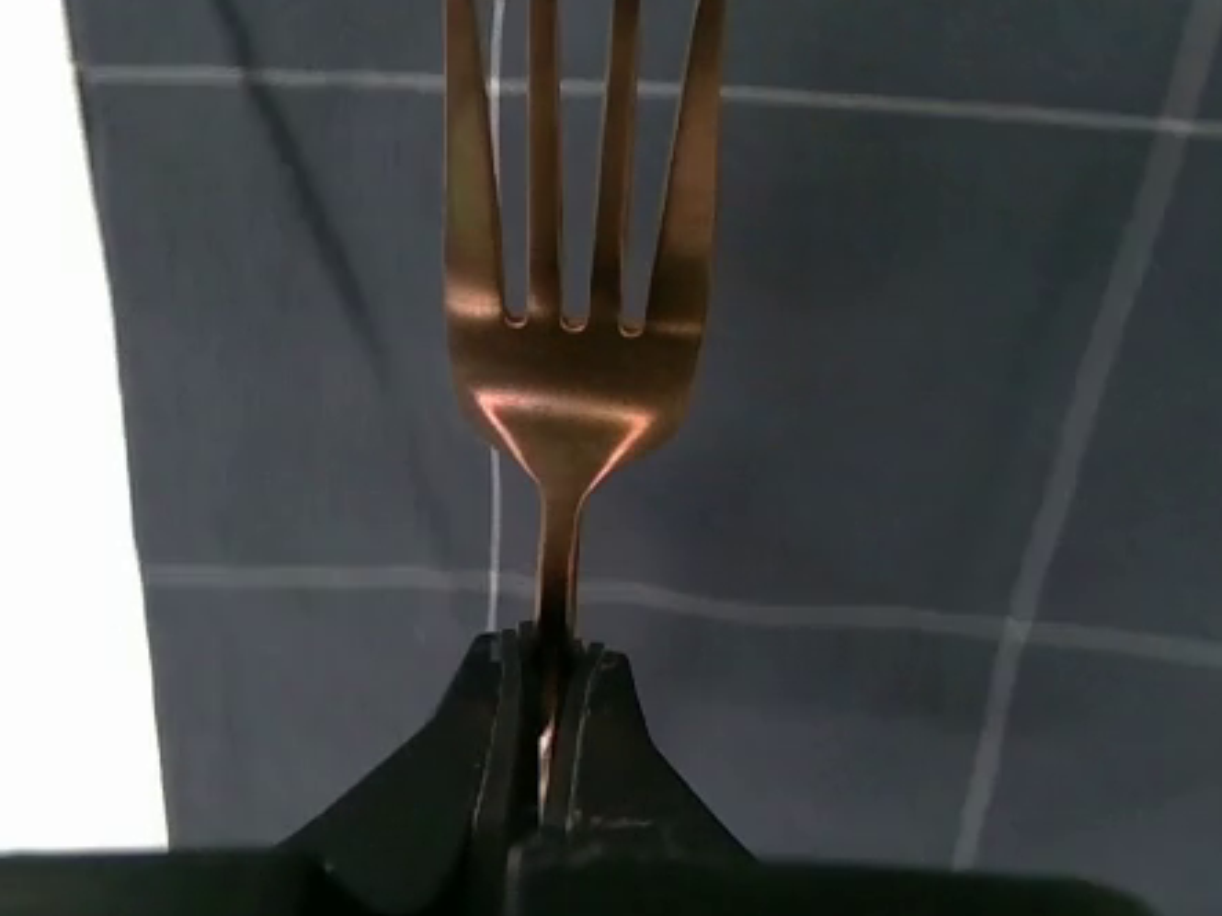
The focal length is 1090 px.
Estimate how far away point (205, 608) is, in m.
0.212
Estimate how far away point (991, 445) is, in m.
0.181
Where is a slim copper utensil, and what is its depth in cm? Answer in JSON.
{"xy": [575, 398], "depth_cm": 12.5}
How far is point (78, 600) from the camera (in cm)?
22.8
